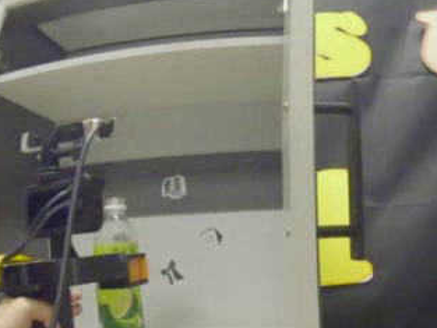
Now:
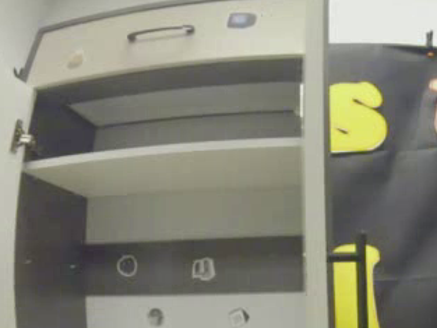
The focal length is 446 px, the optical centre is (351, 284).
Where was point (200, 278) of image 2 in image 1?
[170, 196]
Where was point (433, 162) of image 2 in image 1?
[419, 90]
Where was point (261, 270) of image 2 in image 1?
[236, 187]
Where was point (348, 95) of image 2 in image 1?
[331, 23]
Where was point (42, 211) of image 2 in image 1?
[3, 130]
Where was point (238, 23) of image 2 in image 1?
out of view
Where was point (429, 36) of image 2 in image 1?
out of view
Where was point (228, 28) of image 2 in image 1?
out of view
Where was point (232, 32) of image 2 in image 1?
out of view
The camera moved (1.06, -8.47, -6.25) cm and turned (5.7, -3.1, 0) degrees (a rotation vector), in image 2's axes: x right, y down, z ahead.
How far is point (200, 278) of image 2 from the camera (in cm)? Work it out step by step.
Match in image 1: (170, 196)
Lens distortion: too large to triangulate
Estimated depth ≈ 83.7 cm
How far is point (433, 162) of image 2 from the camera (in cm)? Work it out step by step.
Match in image 1: (419, 90)
Lens distortion: too large to triangulate
Estimated depth ≈ 111.6 cm
